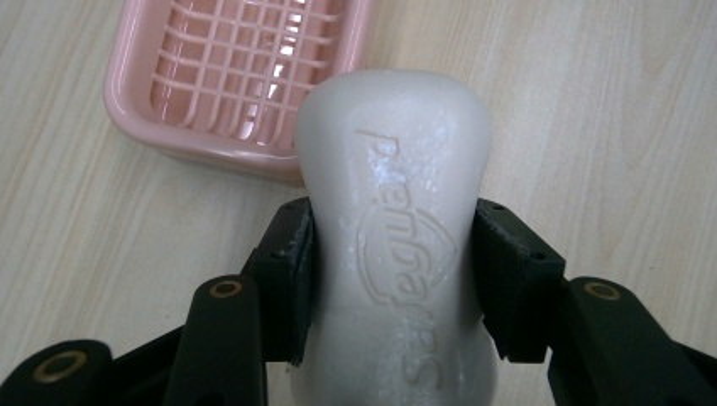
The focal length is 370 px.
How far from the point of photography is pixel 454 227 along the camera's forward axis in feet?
0.246

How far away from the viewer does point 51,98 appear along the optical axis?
0.159 meters

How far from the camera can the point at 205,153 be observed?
4.96 inches

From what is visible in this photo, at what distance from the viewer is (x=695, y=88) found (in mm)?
162

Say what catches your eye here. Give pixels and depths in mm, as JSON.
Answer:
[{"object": "dish", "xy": [246, 76], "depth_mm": 147}]

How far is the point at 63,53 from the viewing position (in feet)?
0.527

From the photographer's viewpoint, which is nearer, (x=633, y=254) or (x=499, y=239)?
(x=499, y=239)

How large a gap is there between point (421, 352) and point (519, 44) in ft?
0.488

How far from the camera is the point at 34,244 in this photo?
0.155 m

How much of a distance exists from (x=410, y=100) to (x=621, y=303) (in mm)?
53

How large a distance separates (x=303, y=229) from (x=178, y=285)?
103 millimetres

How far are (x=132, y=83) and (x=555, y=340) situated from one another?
0.492 ft

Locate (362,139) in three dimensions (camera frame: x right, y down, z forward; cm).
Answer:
(0.1, -1.3, 7.4)

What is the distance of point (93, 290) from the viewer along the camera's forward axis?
0.506 ft

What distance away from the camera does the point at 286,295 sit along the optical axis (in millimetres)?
67

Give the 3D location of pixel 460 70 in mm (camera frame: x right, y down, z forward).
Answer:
(45, -59, 162)

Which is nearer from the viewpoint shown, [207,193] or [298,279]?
[298,279]
